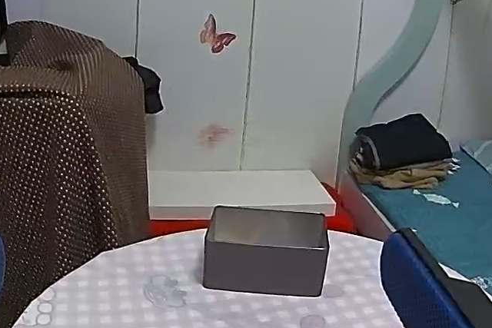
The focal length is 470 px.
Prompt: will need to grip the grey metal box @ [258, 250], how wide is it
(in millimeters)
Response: 140 mm or so.

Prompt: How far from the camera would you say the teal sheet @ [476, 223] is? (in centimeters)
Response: Around 118.0 cm.

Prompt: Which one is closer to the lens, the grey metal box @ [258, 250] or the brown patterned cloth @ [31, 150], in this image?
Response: The grey metal box is in front.

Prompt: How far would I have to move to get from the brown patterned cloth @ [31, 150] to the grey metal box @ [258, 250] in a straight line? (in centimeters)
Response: Looks like 55.0 cm.

